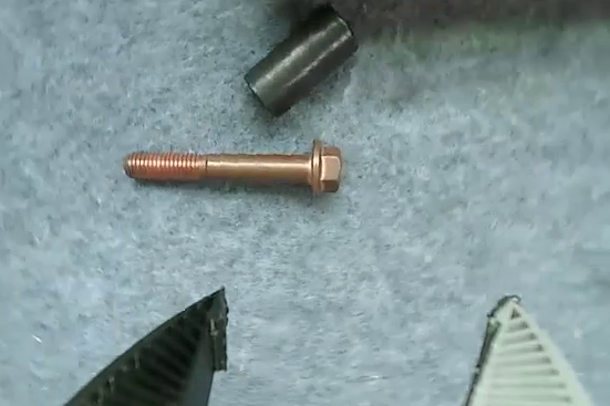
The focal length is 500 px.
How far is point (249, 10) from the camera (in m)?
0.167
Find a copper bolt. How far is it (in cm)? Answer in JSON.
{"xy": [316, 169], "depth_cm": 16.7}
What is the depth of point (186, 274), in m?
0.195
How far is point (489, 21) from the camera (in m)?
0.163
